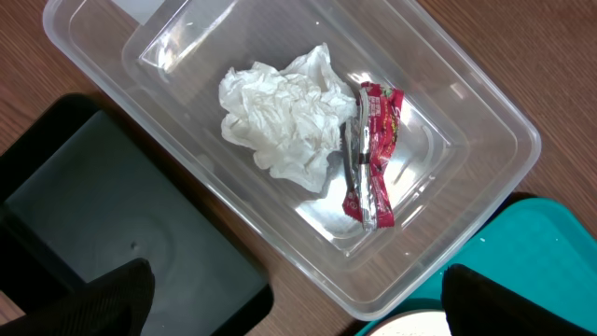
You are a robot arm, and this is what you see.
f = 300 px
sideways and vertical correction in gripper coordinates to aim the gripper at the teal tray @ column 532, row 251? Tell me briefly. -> It's 9.9 in to the right and 5.9 in down.
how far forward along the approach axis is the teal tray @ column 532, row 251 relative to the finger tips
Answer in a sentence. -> The forward offset of the teal tray @ column 532, row 251 from the gripper's fingertips along the gripper's axis is 7.2 in.
